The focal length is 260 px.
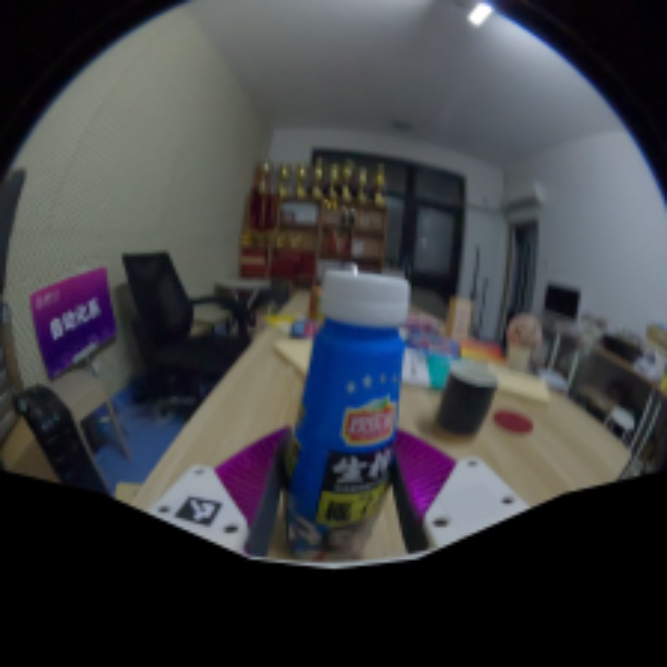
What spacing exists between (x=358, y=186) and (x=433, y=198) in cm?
114.4

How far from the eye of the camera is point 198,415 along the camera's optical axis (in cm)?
32.5

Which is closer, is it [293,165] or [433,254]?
[293,165]

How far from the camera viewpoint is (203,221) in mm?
2094

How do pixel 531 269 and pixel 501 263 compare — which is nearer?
pixel 531 269

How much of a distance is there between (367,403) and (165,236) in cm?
209.9

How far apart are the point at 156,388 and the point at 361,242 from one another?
9.548 feet

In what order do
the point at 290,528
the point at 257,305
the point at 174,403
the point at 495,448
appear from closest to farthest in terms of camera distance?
the point at 290,528 < the point at 495,448 < the point at 174,403 < the point at 257,305

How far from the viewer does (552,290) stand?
6.900ft

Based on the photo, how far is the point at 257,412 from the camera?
0.364 m

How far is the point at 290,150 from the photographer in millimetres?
3065

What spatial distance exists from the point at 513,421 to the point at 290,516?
443 mm

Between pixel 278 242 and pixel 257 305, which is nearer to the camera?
pixel 257 305

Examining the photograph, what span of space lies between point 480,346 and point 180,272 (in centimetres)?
220.5

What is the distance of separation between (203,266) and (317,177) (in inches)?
76.47

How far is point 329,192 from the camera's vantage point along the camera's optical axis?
3.123 m

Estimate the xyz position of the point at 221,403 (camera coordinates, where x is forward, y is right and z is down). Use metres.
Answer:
(0.368, -0.176, 0.111)

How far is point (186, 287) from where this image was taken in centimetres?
203.0

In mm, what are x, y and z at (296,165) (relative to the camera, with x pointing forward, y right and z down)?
(3038, -538, -2309)

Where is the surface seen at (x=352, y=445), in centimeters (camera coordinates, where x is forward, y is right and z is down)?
(10.9, 0.8, 5.1)

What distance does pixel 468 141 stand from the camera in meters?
2.491

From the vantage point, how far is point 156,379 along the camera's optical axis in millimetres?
1526

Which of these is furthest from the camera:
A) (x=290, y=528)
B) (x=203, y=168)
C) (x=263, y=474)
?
(x=203, y=168)
